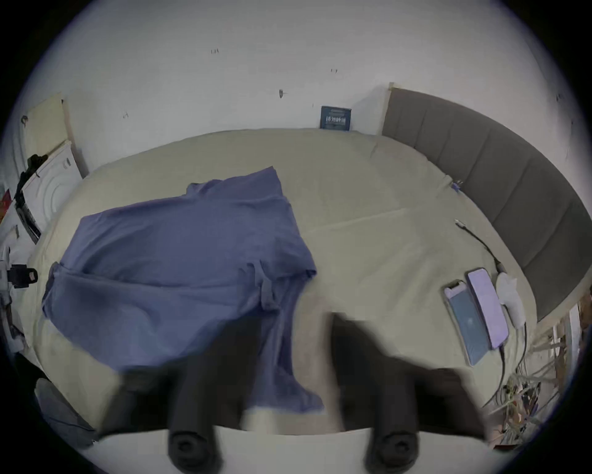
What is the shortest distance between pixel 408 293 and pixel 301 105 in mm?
971

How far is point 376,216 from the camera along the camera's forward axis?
303 millimetres

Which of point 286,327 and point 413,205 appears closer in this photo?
point 286,327

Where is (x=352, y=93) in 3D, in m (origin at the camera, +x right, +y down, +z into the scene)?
(0.311, -0.789, 0.722)

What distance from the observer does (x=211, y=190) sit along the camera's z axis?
0.292 m

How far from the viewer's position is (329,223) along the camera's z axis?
28.6cm

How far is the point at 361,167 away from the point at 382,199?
15.2cm

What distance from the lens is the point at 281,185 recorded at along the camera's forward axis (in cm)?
35.6

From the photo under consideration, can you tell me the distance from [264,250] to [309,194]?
16.2cm

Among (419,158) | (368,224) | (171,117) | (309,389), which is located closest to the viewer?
(309,389)

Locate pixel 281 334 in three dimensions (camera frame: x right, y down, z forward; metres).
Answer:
(-0.016, 0.103, 0.169)

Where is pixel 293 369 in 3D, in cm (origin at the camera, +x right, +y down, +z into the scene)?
(-0.2, 13.7, 14.8)

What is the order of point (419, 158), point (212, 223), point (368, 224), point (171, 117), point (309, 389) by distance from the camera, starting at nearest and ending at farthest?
point (309, 389)
point (212, 223)
point (368, 224)
point (419, 158)
point (171, 117)

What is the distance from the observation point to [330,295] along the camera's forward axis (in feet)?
0.679

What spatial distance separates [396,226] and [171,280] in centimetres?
37.2

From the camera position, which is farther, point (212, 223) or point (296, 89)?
point (296, 89)

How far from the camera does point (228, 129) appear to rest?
2.619ft

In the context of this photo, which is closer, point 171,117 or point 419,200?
point 419,200

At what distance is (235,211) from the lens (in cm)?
26.8

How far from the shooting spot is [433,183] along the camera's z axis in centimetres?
39.5

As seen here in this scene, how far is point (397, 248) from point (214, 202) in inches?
12.45

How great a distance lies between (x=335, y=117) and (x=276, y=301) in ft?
3.316

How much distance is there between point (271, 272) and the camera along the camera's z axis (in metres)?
0.212
